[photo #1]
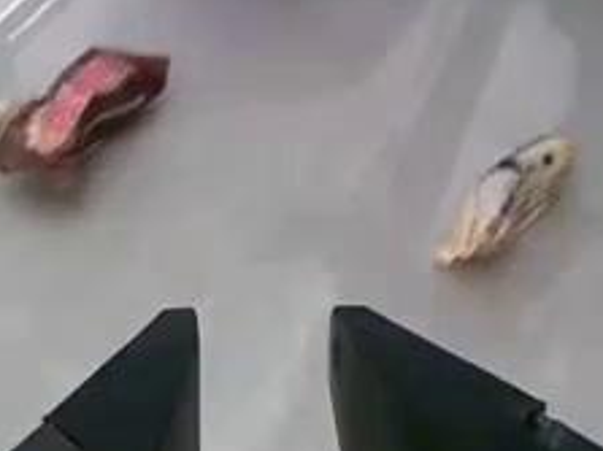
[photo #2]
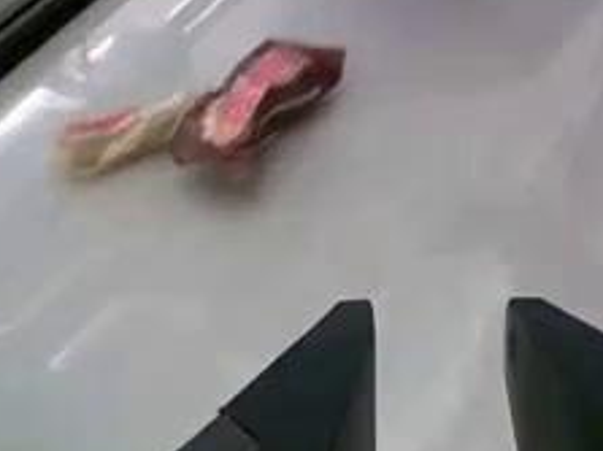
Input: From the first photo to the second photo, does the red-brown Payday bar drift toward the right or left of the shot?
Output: right
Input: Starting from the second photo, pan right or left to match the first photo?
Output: right
